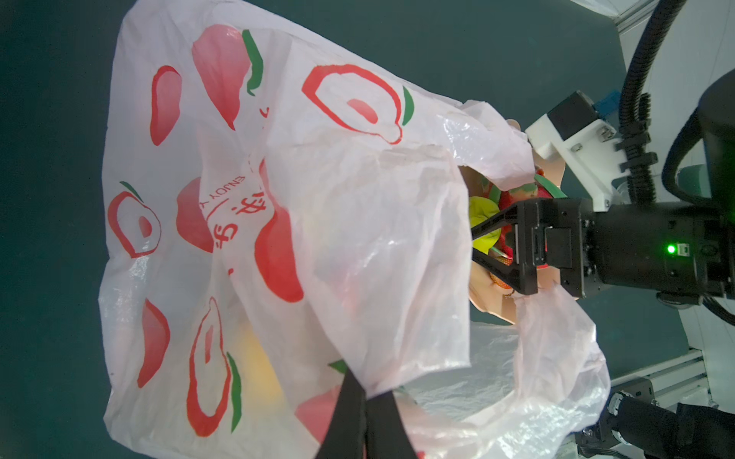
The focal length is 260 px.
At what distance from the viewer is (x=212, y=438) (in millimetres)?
162

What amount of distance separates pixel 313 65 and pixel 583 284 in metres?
0.20

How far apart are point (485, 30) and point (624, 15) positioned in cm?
46.6

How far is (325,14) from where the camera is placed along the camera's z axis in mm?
340

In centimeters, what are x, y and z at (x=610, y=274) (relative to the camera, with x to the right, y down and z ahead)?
(16.8, 2.9, 17.2)

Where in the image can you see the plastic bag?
(318, 238)

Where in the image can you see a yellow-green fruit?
(483, 210)

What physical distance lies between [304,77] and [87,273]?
0.844ft

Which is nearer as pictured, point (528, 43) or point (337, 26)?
point (337, 26)

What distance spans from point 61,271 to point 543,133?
418 mm

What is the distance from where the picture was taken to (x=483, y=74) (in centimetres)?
42.8

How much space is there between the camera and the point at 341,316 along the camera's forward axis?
0.279ft

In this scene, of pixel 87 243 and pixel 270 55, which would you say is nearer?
pixel 270 55

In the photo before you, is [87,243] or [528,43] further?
[528,43]

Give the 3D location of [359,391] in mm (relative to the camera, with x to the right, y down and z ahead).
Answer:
(0, 44, 74)

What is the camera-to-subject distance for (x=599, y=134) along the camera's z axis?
0.18 metres

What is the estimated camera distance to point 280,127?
109mm

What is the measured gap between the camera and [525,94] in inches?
18.02

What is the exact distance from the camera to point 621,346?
1.475 ft
